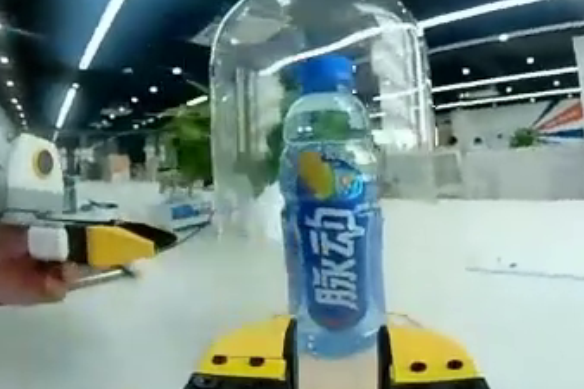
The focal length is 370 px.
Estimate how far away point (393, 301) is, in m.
0.356
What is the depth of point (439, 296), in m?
0.354
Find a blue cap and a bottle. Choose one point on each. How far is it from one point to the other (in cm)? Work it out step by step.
Blue cap: pixel (327, 73), depth ~ 23.9 cm
Bottle: pixel (330, 161), depth ~ 22.3 cm
Gap in the image plane ~ 5.8 cm
Depth gap = 23.9 - 22.3 = 1.6 cm
Total distance = sqrt(gap in the image plane**2 + depth gap**2) = sqrt(5.8**2 + 1.6**2) = 6.0 cm
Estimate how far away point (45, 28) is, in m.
3.208
